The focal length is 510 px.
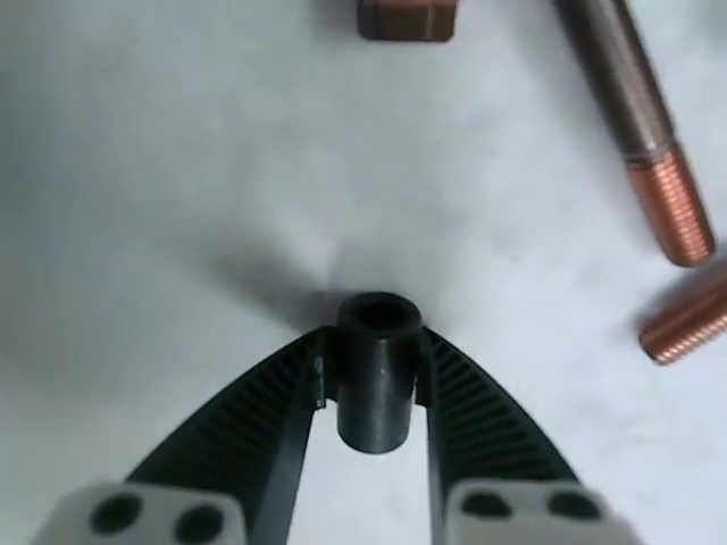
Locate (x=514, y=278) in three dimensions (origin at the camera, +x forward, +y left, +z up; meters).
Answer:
(0.123, -0.034, -0.001)

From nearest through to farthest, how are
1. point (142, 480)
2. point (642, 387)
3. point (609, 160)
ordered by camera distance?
point (142, 480) < point (609, 160) < point (642, 387)

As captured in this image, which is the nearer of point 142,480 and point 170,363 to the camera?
point 142,480

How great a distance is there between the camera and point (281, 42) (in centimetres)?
9.9

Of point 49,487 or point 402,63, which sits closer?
point 402,63

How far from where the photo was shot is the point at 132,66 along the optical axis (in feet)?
0.339

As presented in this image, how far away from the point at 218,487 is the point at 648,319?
10.6cm

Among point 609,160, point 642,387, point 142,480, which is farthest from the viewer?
point 642,387

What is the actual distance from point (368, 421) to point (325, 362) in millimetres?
19

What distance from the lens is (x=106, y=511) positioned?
73 mm

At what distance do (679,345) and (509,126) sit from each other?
0.225ft

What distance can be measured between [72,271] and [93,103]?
46mm

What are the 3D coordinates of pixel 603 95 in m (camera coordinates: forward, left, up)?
(0.099, -0.044, 0.034)

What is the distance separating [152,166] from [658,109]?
4.11 inches

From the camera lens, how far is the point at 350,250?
12.2 centimetres

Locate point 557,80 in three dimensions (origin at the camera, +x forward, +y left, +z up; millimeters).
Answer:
(99, -36, 37)

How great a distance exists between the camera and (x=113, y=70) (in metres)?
0.104

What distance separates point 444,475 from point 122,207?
93 millimetres

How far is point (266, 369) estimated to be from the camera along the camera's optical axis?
11.1 cm

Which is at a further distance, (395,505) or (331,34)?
(395,505)

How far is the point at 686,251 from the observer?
4.38 inches

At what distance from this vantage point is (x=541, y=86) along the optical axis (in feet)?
0.326

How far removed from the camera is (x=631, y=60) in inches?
3.66
